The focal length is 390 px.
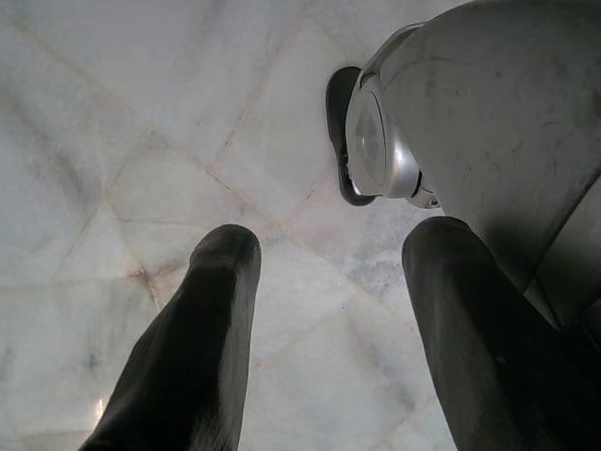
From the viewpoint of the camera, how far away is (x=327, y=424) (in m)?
0.726

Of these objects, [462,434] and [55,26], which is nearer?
[462,434]

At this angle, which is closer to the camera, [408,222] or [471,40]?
[471,40]

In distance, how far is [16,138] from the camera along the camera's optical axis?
0.581 meters

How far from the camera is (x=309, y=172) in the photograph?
0.578 meters

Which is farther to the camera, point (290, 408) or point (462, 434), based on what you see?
point (290, 408)

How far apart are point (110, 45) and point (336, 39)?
0.311m

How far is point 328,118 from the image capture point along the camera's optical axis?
0.549m

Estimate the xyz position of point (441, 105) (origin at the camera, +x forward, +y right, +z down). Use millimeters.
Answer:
(134, 49, -42)

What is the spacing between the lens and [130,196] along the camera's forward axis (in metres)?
0.602

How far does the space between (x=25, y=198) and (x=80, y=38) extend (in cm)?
26.7

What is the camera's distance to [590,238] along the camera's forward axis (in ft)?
0.239

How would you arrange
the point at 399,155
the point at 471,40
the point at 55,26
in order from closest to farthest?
the point at 471,40 → the point at 399,155 → the point at 55,26

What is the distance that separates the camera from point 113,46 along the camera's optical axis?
53.2cm

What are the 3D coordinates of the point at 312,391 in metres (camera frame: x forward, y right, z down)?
(0.703, 0.022, 0.303)

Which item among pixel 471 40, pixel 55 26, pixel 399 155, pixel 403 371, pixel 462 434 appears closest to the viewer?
pixel 462 434

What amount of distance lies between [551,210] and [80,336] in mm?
786

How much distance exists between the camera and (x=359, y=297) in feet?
2.102

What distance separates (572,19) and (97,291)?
72.2 cm

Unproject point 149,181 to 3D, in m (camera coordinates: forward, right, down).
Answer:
(0.593, -0.230, -0.067)

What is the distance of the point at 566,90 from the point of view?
84 mm

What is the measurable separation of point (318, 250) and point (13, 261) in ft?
1.688

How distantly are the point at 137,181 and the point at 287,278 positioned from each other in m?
0.279
